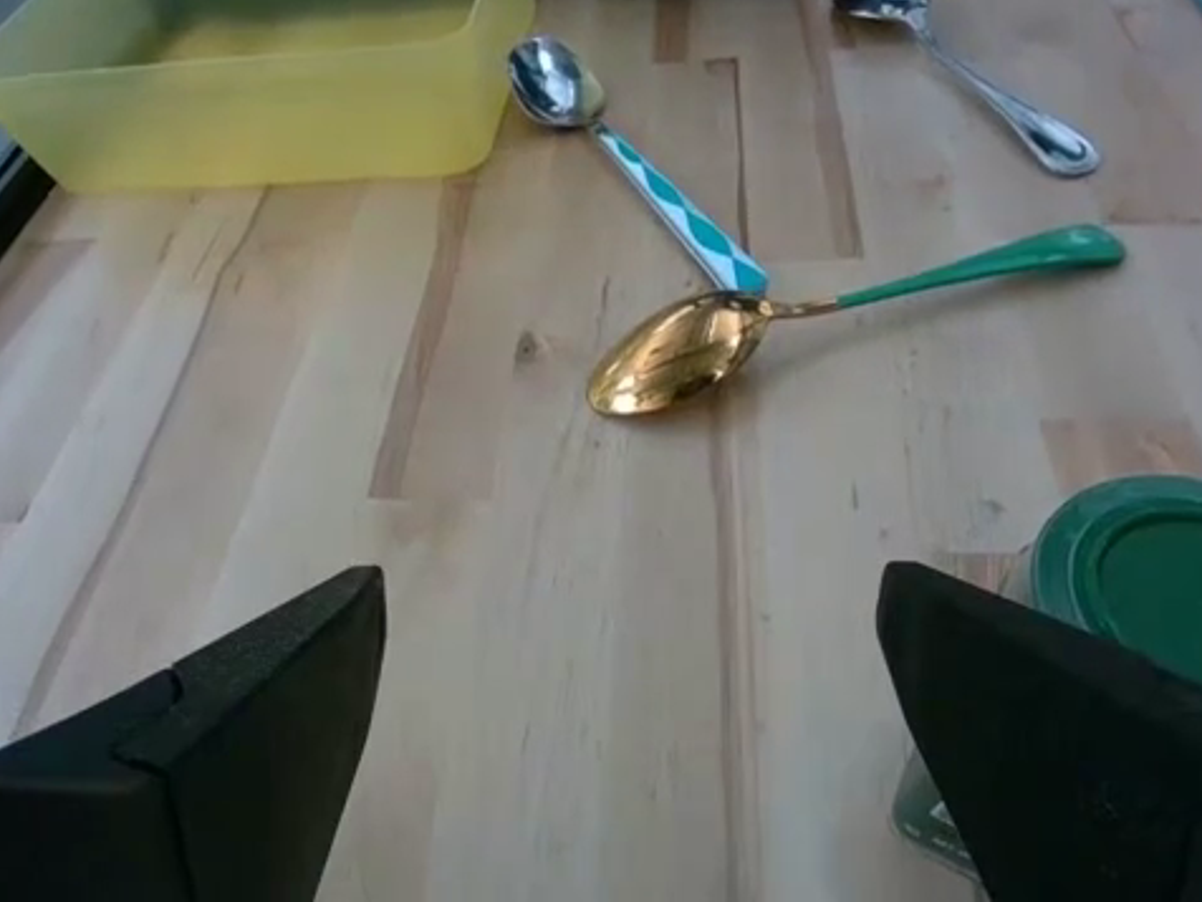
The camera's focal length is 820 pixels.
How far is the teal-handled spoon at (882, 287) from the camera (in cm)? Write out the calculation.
True span ≈ 18.3 cm
Endpoints: (590, 381), (1076, 225)
Span in the image = √((1076 - 590)² + (381 - 225)²) = 510 px
Distance = focal length · true span / span in the image = 820 · 18.3 / 510 = 29.4 cm
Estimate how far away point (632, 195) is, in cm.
35.5
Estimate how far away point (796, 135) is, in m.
0.363
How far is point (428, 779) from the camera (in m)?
0.220
